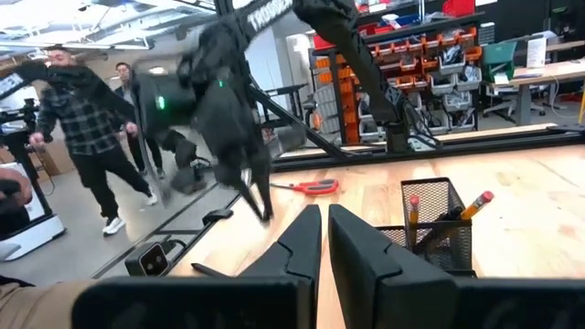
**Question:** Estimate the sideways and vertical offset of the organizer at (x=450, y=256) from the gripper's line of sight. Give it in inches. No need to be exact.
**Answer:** 5 inches to the right, 5 inches down

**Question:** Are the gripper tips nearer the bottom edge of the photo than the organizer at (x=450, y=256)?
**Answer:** no

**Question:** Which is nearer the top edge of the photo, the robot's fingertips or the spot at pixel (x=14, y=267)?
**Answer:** the robot's fingertips

